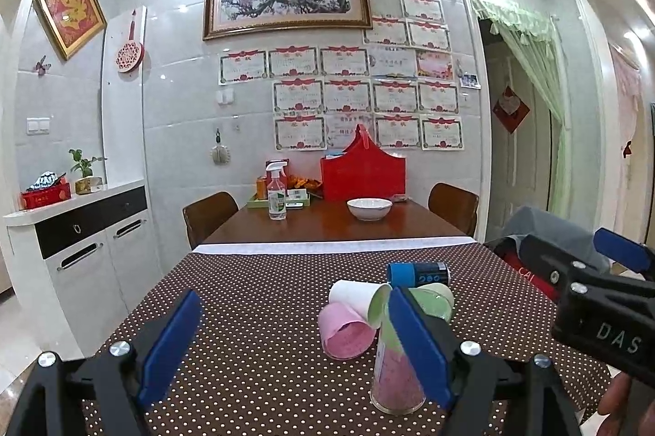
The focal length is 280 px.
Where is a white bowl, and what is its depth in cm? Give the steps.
Position in the image: (368, 210)
Edge pixels: (349, 209), (390, 209)
Apparent size = 390 − 349 = 41 px
Actual size ≈ 14.7 cm
Depth = focal length × actual size / apparent size = 280 × 14.7 / 41 = 100.4 cm
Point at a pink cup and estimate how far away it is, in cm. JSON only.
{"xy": [345, 332], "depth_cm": 34.0}
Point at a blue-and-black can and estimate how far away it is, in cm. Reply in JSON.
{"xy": [401, 274], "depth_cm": 45.3}
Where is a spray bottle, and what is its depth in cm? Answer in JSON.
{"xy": [276, 189], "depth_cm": 105.7}
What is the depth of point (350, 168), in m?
1.31
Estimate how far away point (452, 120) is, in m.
1.39
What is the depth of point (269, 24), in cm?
131.8
